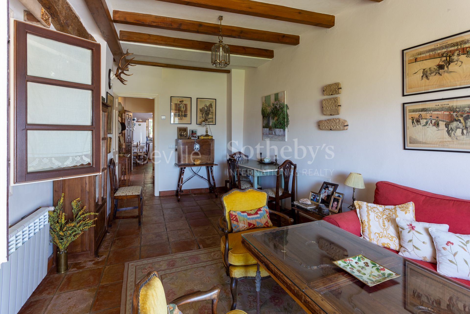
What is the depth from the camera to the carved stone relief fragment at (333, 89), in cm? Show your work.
Opposite edges: (323, 90), (341, 87)
Physical size across the view: about 25.1 cm
Size in the image = sqrt((341 - 323)^2 + (90 - 87)^2) = 18 px
Focal length: about 230 px
Depth = focal length * physical size / size in the image = 230 * 25.1 / 18 = 320.7 cm
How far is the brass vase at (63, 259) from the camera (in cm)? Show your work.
Opposite edges: (61, 249), (61, 273)
Physical size across the view: about 25.4 cm
Size in the image = 273 - 249 = 24 px
Depth = focal length * physical size / size in the image = 230 * 25.4 / 24 = 243.4 cm
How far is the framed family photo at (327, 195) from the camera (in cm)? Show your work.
Opposite edges: (331, 182), (321, 203)
Physical size across the view: about 30.5 cm
Size in the image = sqrt((331 - 321)^2 + (203 - 182)^2) = 23 px
Depth = focal length * physical size / size in the image = 230 * 30.5 / 23 = 305.0 cm
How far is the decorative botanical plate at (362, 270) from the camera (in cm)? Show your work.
Opposite edges: (333, 261), (399, 275)
Physical size across the view: about 39.4 cm
Size in the image = sqrt((399 - 333)^2 + (275 - 261)^2) = 67 px
Depth = focal length * physical size / size in the image = 230 * 39.4 / 67 = 135.3 cm
